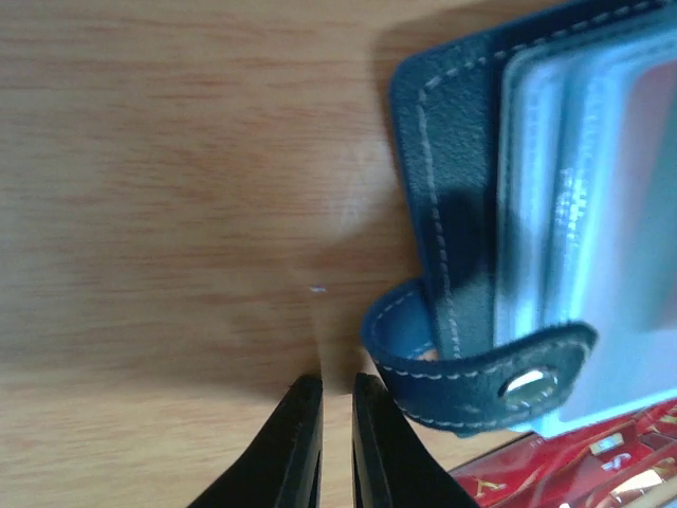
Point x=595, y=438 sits 13.7 centimeters from the camera.
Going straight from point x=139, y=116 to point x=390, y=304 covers 5.3 centimeters.
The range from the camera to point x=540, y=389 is 6.9 centimeters.
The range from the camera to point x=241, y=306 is 7.8 centimeters.
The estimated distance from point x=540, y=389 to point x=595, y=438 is 9.5 centimeters.
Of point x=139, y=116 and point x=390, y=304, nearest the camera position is point x=139, y=116.
